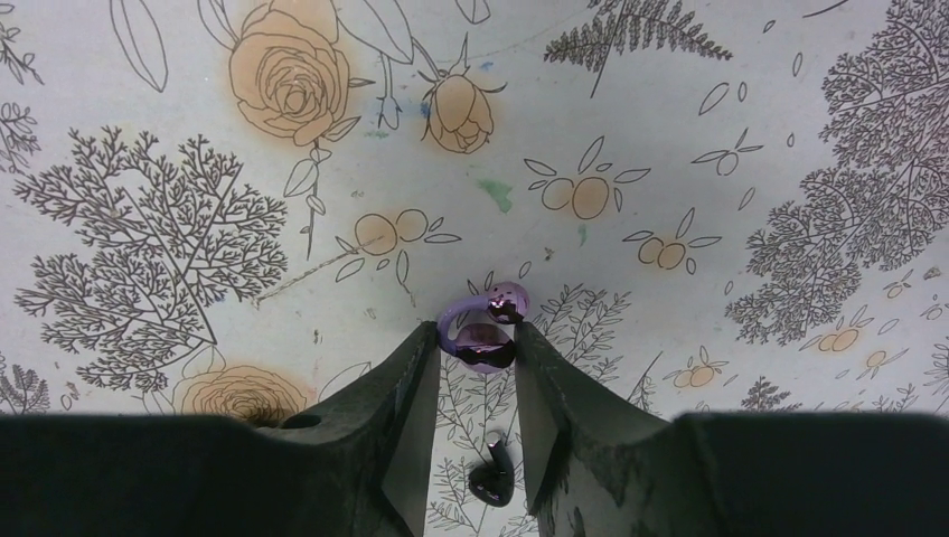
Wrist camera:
How far must I translate sideways so my jaws align with the shiny pale purple earbud at pixel (x=482, y=347) (centimetres)? Number only. Count right as positive.
=> 0.2
Give the depth of the shiny pale purple earbud at pixel (x=482, y=347) relative to the camera. Report lengths in centimetres. Number only.
=> 14.2
